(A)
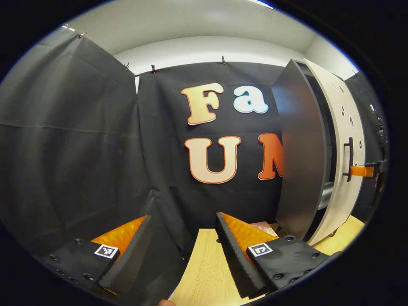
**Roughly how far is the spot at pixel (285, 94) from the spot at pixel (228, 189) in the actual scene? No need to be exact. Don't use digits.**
Seven hundred seventeen millimetres.

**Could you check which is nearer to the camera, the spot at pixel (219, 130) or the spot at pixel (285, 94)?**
The spot at pixel (285, 94).

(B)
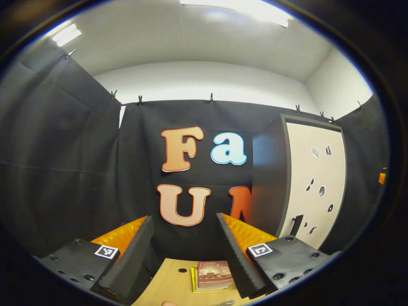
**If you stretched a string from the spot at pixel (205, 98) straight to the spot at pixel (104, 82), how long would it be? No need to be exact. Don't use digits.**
One thousand eight hundred eighty-five millimetres.

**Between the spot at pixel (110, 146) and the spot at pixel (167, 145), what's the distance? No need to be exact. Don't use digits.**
Four hundred three millimetres.

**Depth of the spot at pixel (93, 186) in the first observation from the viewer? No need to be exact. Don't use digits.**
Four hundred six millimetres.

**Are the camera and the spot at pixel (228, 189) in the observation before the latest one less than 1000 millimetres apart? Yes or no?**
Yes.

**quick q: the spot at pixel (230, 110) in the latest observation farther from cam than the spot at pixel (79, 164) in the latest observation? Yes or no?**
Yes.

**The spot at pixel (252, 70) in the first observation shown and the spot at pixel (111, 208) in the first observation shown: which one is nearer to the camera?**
The spot at pixel (111, 208) in the first observation shown.

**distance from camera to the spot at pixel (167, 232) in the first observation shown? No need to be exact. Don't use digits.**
Eight hundred nineteen millimetres.

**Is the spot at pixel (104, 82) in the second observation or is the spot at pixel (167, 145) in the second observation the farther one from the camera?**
The spot at pixel (104, 82) in the second observation.

